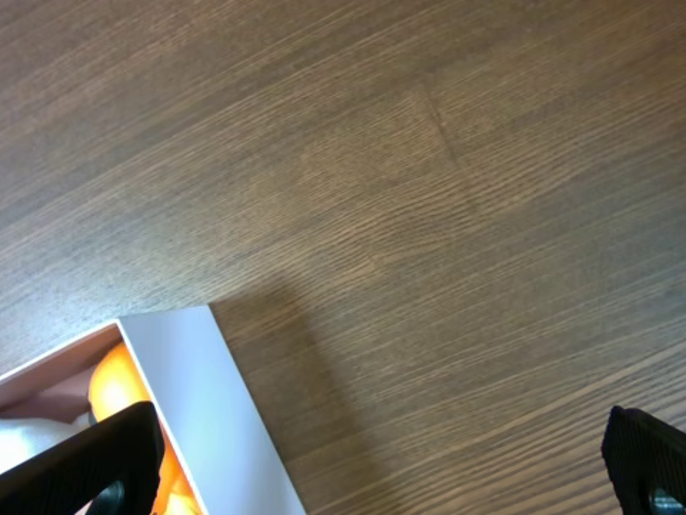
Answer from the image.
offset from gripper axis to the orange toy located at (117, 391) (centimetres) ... left 15.3, then down 10.2
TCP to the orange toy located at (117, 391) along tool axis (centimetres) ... 12.6
